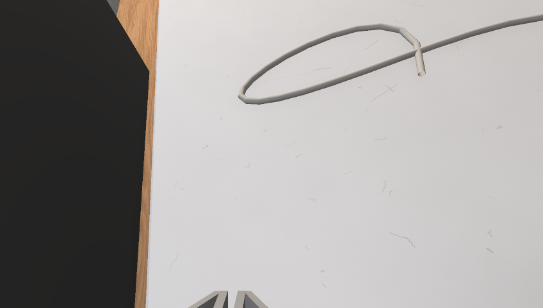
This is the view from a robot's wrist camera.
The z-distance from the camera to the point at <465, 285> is 0.109 m.
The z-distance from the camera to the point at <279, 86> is 0.185 m.
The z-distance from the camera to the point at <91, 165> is 0.698 m.
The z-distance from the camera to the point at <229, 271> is 0.125 m.
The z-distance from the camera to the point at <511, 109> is 0.150 m.
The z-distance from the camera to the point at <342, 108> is 0.167 m.
